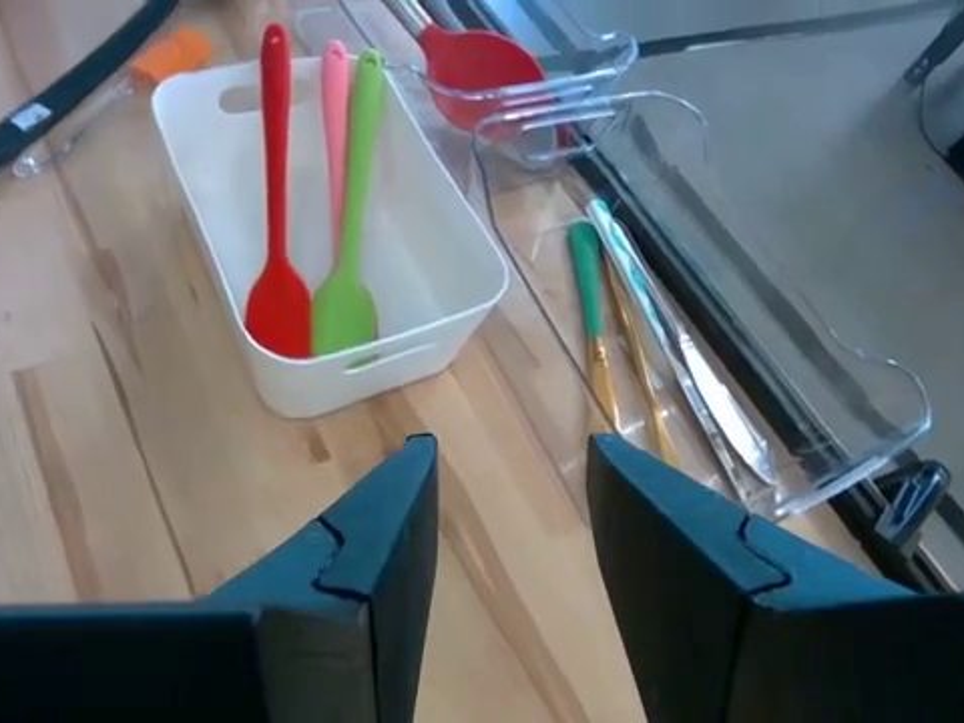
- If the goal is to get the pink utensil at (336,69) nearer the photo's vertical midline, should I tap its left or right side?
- left
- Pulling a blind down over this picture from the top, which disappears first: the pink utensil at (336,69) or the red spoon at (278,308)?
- the pink utensil
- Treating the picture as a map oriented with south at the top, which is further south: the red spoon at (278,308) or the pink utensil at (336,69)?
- the pink utensil
